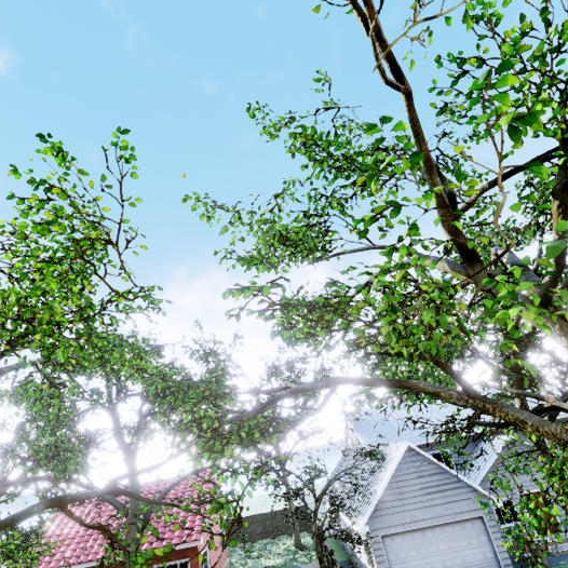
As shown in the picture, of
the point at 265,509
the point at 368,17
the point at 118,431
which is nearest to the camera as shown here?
the point at 368,17

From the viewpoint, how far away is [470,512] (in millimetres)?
16807

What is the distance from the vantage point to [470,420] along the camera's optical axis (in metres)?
7.03

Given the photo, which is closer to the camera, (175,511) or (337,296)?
(337,296)

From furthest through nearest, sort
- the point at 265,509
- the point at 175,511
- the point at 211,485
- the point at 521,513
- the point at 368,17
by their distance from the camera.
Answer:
the point at 265,509 → the point at 211,485 → the point at 175,511 → the point at 521,513 → the point at 368,17

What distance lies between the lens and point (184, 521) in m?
5.33

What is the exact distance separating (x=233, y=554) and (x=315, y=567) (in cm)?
1012

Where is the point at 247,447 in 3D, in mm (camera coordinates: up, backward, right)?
(-4511, -9337, -1014)

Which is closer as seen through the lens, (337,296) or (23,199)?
(337,296)

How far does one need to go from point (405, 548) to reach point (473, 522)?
11.6 feet

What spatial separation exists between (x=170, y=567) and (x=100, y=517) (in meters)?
6.17

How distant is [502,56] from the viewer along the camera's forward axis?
3.81 meters

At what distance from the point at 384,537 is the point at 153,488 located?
622 inches

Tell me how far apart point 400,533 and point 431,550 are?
58.1 inches

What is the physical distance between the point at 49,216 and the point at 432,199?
5.22 meters

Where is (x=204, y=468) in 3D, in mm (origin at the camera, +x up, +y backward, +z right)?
(-8868, -16188, -3842)

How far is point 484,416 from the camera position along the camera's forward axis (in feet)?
89.3

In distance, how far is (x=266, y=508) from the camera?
194 feet

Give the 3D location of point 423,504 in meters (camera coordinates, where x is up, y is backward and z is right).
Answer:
(-10.78, -16.92, 6.75)

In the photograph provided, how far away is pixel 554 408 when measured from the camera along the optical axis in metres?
6.09

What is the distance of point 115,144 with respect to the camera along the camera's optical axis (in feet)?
16.3

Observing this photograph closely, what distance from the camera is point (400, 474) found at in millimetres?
17491

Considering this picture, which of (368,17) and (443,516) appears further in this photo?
(443,516)
